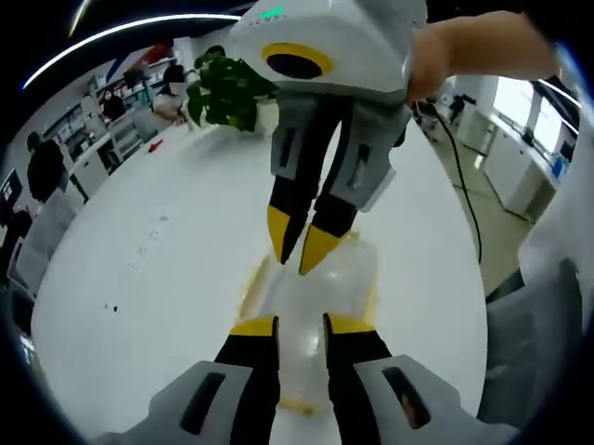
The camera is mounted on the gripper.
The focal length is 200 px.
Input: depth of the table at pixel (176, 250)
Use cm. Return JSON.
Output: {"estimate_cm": 27.8}
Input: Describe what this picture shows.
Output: Two grippers with yellow-tipped black fingers are over a white table with a clear, yellow-edged object on it, in a bright office with a leafy plant and people in the background.
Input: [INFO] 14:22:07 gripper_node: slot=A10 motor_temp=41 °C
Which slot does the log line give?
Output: The log line gives slot A10.
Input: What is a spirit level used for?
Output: Checking whether a surface is level
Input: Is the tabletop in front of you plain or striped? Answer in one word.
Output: Plain
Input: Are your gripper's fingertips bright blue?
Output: No, they're yellow.
